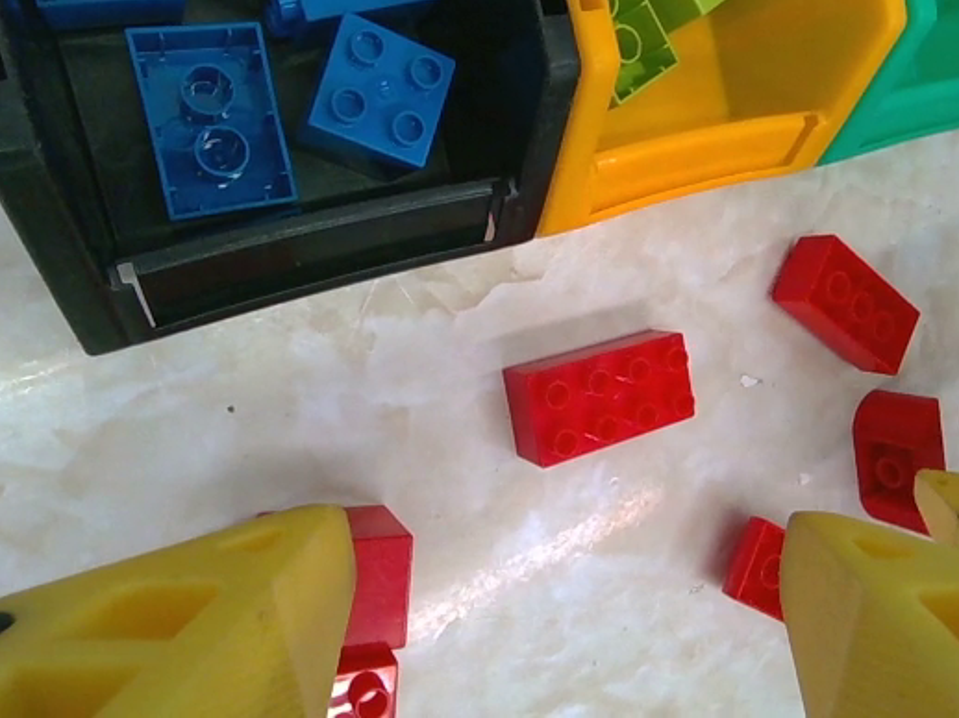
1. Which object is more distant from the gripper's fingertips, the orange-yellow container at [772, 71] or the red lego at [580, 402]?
the orange-yellow container
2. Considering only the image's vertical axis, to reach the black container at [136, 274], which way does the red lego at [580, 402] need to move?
up
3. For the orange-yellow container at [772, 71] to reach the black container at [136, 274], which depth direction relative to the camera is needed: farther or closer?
closer
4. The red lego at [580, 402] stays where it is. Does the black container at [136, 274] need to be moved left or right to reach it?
right
